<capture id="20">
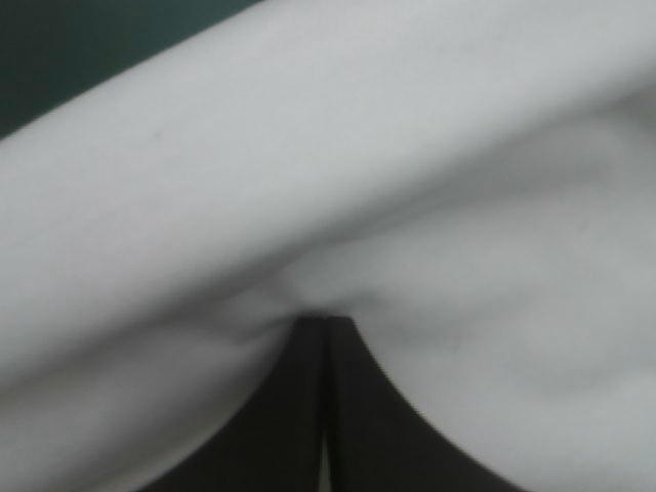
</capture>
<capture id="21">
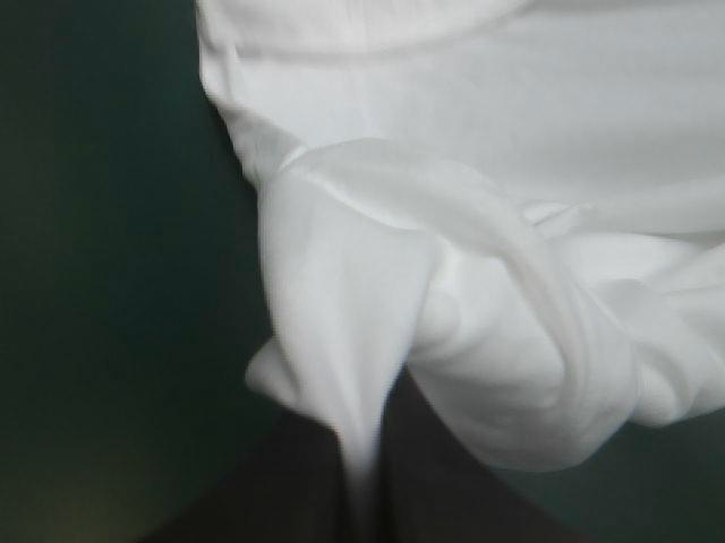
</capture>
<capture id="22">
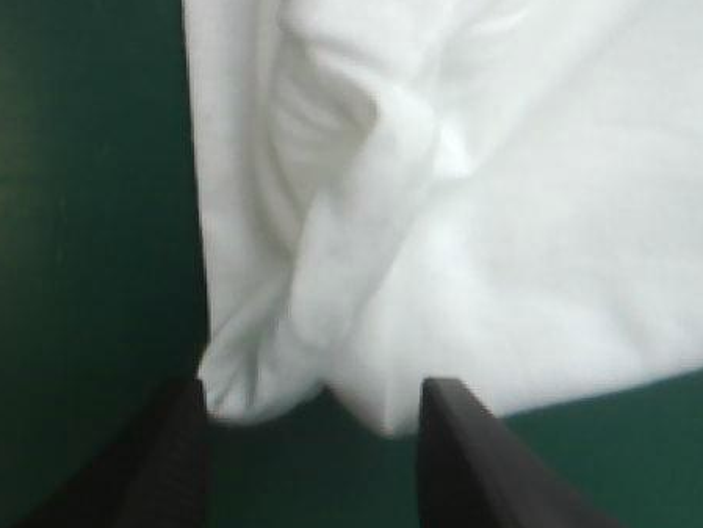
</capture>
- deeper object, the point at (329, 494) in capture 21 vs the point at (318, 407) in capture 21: The point at (318, 407) in capture 21.
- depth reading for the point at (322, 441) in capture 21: 8 cm.
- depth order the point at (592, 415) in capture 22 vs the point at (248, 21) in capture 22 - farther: The point at (592, 415) in capture 22.
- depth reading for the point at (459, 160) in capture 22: 14 cm.
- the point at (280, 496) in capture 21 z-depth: 7 cm.
